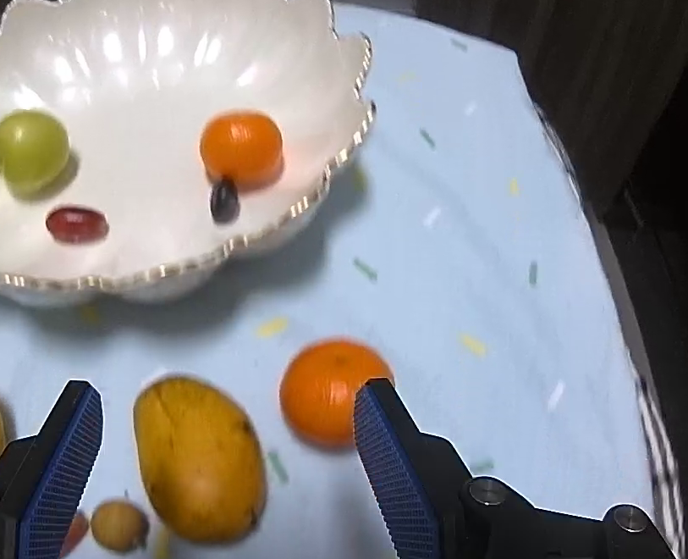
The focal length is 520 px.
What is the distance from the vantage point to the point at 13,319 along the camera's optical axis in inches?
9.07

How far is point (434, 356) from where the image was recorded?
0.247 meters

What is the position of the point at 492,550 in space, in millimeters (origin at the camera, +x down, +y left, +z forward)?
(40, -24, 69)

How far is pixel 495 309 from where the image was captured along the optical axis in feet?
0.862

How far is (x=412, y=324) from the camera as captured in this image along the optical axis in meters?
0.256

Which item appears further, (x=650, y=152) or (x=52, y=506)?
(x=650, y=152)

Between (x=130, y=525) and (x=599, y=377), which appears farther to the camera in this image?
(x=599, y=377)

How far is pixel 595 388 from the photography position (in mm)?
238

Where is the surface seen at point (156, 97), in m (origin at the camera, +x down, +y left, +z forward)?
(-0.126, 0.126, 0.327)

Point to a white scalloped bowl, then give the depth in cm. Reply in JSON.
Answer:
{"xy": [219, 59], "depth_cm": 33.6}

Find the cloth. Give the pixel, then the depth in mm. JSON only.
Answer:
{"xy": [473, 262], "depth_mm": 278}

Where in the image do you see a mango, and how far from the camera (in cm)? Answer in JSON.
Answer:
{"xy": [200, 461], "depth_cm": 18.0}

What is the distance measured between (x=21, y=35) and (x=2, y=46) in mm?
16

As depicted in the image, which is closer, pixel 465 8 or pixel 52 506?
pixel 52 506

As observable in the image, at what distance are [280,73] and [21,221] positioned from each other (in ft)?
0.623

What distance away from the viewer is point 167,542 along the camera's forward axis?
0.188 meters

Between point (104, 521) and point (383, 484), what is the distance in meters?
0.134

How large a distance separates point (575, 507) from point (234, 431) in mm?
159

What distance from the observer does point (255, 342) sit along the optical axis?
24.4cm

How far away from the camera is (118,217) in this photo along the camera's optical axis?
0.884 ft
